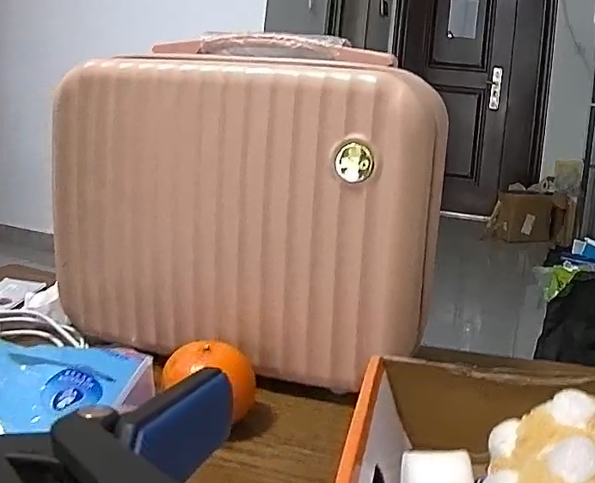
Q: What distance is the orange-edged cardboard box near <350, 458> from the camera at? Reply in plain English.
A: 0.9 ft or so.
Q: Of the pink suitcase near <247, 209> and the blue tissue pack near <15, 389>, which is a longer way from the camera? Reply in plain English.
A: The pink suitcase, it's more distant.
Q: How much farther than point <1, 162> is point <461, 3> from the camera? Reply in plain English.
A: I'd say 3.5 ft.
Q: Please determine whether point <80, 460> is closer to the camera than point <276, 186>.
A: yes
